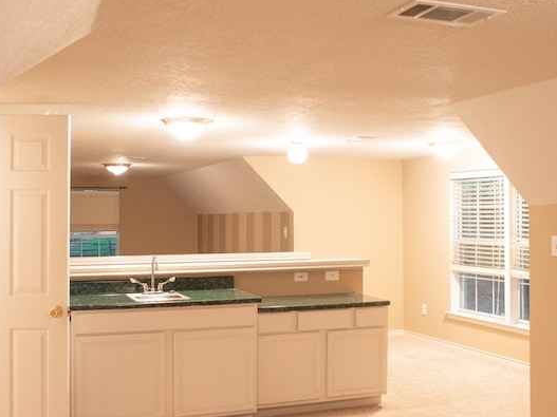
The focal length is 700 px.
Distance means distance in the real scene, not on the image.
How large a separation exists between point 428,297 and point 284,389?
3.30 m

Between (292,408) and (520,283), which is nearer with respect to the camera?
(292,408)

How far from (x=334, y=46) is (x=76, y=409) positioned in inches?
107

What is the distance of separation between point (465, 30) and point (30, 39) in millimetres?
1584

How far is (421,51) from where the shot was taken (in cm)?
298

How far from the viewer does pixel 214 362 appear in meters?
4.51

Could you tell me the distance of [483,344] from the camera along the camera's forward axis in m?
6.72

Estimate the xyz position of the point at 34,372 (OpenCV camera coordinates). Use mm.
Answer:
(-1324, 889, 3820)

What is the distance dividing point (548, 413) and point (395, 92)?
6.92 feet

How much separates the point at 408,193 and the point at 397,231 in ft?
1.51

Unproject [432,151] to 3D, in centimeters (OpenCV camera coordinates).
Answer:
(148, -55, 670)

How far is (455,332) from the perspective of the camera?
715cm

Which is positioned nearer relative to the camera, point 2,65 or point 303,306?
point 2,65

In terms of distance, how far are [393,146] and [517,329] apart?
6.65 ft

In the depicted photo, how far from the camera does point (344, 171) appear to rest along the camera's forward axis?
789 centimetres

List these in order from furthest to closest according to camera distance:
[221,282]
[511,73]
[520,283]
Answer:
[520,283], [221,282], [511,73]

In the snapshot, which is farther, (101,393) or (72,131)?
(72,131)

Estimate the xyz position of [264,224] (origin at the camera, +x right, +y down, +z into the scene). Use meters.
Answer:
(-0.16, 0.19, 8.36)

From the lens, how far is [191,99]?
4.14 m

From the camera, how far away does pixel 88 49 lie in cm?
293

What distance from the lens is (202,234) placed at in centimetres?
1116

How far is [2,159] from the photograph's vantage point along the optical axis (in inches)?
150

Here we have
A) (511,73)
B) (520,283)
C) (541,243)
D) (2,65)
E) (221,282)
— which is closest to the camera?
(2,65)
